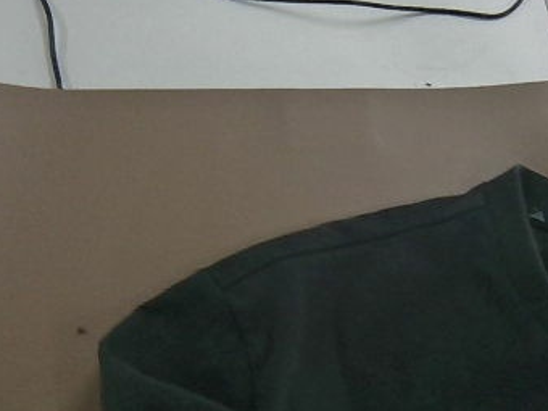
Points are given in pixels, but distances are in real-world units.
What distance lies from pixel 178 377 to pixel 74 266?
6.4 cm

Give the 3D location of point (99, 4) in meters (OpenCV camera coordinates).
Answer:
(-0.115, -0.133, 0.519)

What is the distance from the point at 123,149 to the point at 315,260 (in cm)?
9.9

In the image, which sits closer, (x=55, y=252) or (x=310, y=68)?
(x=55, y=252)

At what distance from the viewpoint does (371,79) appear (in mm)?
496

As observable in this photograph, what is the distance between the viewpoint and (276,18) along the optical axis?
1.709 feet

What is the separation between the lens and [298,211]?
12.51 inches

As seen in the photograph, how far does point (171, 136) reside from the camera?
33.5 centimetres

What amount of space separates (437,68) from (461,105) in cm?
16.3

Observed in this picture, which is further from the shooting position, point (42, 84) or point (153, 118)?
point (42, 84)

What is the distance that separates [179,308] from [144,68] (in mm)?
245

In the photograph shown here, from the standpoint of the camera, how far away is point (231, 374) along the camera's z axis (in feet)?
0.892

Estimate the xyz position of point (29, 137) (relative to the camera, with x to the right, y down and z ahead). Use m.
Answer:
(-0.102, -0.028, 0.331)

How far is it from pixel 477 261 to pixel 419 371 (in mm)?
54

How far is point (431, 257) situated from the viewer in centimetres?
30.0

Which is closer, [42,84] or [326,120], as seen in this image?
[326,120]

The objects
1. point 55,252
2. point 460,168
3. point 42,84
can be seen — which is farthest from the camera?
point 42,84

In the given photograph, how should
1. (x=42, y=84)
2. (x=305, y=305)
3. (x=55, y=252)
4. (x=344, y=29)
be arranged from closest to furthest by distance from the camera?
1. (x=305, y=305)
2. (x=55, y=252)
3. (x=42, y=84)
4. (x=344, y=29)

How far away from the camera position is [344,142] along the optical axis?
337 millimetres

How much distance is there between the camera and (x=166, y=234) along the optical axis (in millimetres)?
310

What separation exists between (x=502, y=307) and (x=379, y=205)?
68 mm

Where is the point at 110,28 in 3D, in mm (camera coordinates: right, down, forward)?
(-106, -115, 509)

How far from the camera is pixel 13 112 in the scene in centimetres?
33.7
